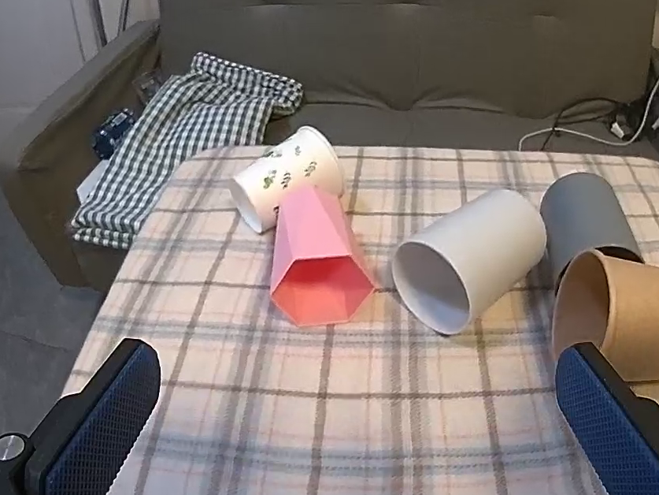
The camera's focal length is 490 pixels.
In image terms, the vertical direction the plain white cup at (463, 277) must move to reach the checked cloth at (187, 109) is up.
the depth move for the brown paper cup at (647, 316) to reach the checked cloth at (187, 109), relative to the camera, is farther
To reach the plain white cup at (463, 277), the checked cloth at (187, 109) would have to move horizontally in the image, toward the right.
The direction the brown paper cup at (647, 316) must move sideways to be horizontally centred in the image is left.
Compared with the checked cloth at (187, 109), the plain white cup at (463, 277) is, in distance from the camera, closer.
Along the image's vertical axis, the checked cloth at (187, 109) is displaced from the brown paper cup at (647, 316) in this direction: up.
